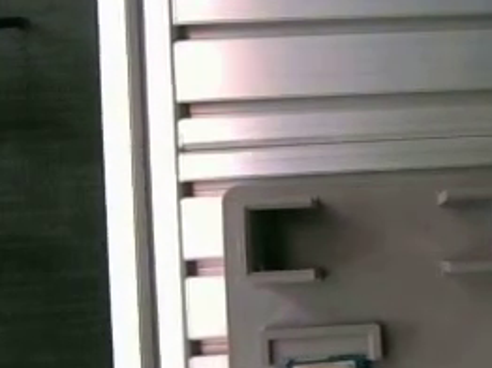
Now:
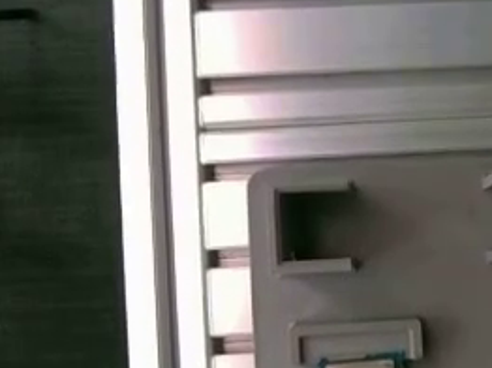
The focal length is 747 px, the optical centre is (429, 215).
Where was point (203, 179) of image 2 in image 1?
[182, 195]
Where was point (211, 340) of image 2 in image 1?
[189, 343]
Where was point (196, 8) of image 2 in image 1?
[175, 38]
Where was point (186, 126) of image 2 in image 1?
[166, 147]
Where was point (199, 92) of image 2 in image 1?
[179, 116]
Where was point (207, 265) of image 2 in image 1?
[185, 274]
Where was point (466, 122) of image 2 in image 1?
[424, 143]
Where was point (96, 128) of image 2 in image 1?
[85, 134]
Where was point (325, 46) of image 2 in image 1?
[294, 72]
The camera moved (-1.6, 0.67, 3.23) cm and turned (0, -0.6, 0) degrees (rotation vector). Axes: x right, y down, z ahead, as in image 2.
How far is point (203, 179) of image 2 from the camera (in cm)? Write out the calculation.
In image 1: (182, 195)
Lens distortion: small
Without the rotation = (182, 195) rotated by (0, 0.6, 0) degrees = (191, 195)
Parallax in y = 195 - 179 = 16 px
Pixels from centre = 195 - 215 = -20 px
Depth = (focal length * move down - pixels from centre * move ahead) / parallax = (747 * 0.67 - (-20) * 3.23) / 16 = (500.49 - (-64.6)) / 16 = 565.09 / 16 = 35.3 cm
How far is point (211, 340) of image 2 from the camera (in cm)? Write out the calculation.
In image 1: (189, 343)
Lens distortion: small
Without the rotation = (189, 343) rotated by (0, 0.6, 0) degrees = (198, 343)
Parallax in x = 198 - 211 = -13 px
Pixels from centre = 198 - 429 = -231 px
Depth = (focal length * move right - pixels from centre * move ahead) / parallax = (747 * (-1.6) - (-231) * 3.23) / (-13) = (-1195.2 - (-746.13)) / (-13) = -449.07 / (-13) = 34.5 cm
